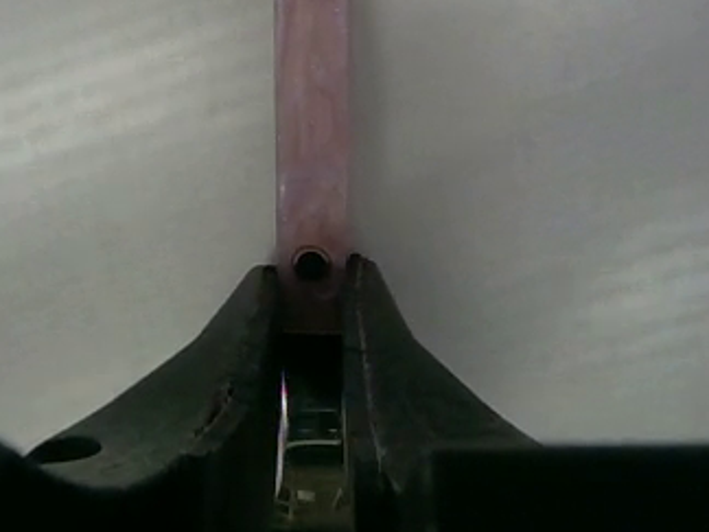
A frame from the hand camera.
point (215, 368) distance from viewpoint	9.8 centimeters
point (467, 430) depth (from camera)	8.1 centimeters
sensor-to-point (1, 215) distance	15.0 centimeters
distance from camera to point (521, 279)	14.9 centimeters
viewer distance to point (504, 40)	13.5 centimeters
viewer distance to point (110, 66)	14.0 centimeters
